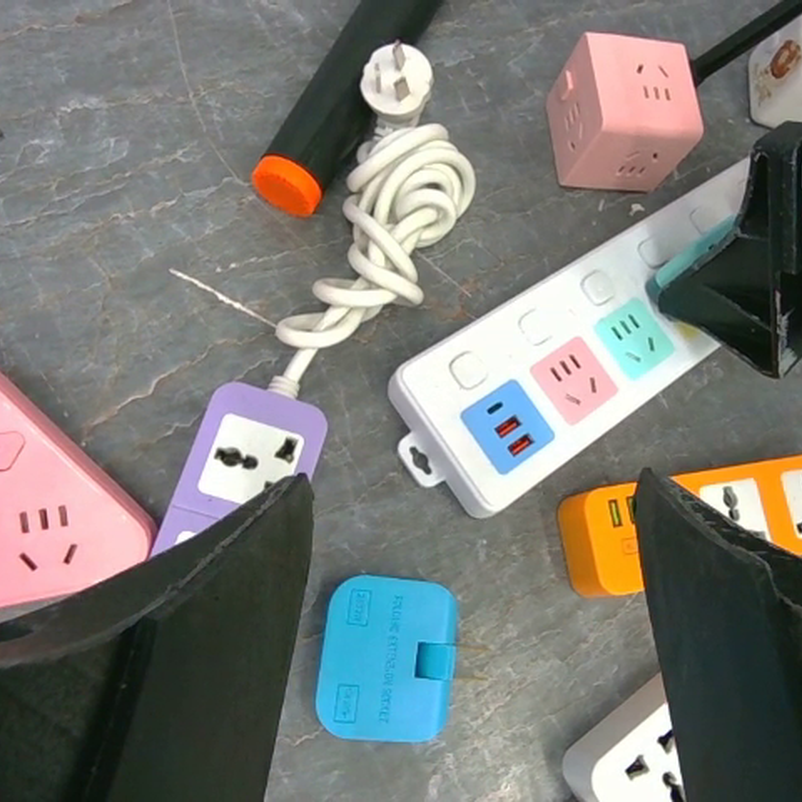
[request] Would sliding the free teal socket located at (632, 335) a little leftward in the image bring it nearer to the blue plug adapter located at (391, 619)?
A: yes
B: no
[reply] A
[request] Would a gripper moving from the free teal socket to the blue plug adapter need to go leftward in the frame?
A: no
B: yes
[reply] B
